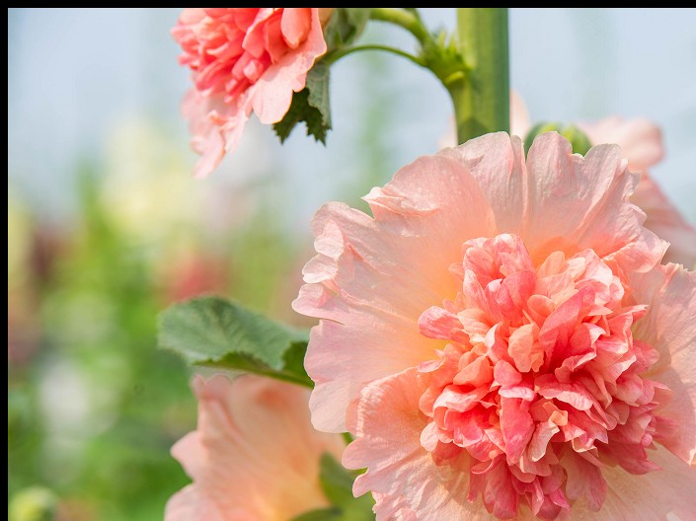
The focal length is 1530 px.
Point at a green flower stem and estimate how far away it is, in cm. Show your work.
Location: (481, 72)
Opposite edges: (476, 136), (485, 7)
Apparent size = √((485 - 476)² + (136 - 7)²) = 129 px
True size ≈ 3.0 cm
Depth = focal length × true size / apparent size = 1530 × 3.0 / 129 = 35.6 cm
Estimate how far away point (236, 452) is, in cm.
38.2
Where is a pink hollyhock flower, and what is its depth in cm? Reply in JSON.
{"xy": [519, 372], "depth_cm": 31.0}
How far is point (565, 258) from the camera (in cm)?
32.0
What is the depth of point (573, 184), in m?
0.318
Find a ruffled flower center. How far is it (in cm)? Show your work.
Location: (538, 378)
Opposite edges: (513, 235), (562, 519)
Apparent size = √((562 - 513)² + (519 - 235)²) = 288 px
True size ≈ 5.9 cm
Depth = focal length × true size / apparent size = 1530 × 5.9 / 288 = 31.3 cm
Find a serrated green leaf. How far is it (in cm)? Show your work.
Location: (233, 338)
Opposite edges: (160, 319), (301, 359)
Apparent size = √((301 - 160)² + (359 - 319)²) = 147 px
True size ≈ 3.6 cm
Depth = focal length × true size / apparent size = 1530 × 3.6 / 147 = 37.5 cm
